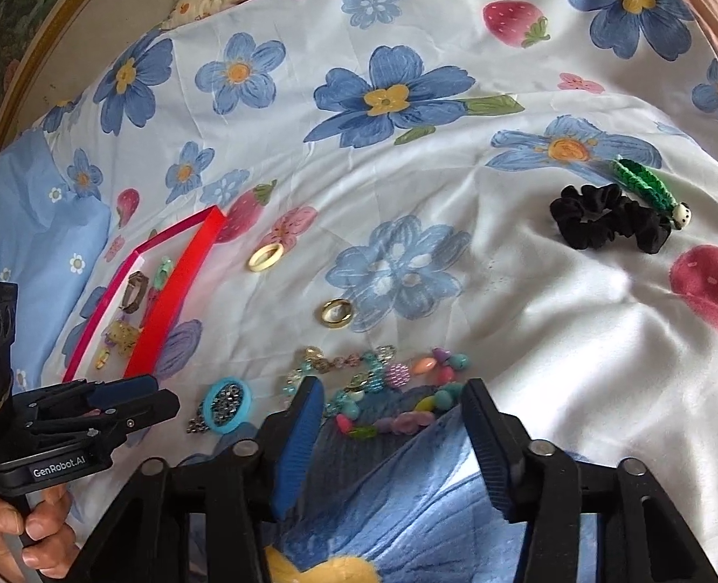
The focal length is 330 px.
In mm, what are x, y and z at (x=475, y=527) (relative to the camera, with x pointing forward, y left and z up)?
(101, -44, -94)

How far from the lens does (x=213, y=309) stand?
29.5 centimetres

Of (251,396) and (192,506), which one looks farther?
(251,396)

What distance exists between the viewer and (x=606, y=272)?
0.512 feet

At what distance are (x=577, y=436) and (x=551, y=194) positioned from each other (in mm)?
182

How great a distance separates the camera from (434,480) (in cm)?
11.2

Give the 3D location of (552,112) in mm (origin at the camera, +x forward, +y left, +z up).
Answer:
(313, -231, 224)

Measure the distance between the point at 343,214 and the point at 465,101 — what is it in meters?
0.268

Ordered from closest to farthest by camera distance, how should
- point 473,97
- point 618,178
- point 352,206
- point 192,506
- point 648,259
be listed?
point 192,506 → point 648,259 → point 618,178 → point 352,206 → point 473,97

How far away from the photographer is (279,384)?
20.0 centimetres

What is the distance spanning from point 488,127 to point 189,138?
0.579 metres

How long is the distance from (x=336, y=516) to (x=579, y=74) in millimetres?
625

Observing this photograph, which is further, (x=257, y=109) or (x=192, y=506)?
(x=257, y=109)

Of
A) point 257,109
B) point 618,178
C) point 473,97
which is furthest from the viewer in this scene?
point 257,109

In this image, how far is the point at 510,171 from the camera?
0.246m

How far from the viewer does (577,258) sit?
169 millimetres

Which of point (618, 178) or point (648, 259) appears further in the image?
point (618, 178)

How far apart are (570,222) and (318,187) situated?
281 mm

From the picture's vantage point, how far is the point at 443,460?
11.3 centimetres

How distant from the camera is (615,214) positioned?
0.518 feet

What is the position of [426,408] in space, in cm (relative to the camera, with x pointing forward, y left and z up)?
(14.9, -3.2, -5.6)

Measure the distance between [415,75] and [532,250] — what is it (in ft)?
1.484

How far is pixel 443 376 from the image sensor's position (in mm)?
159
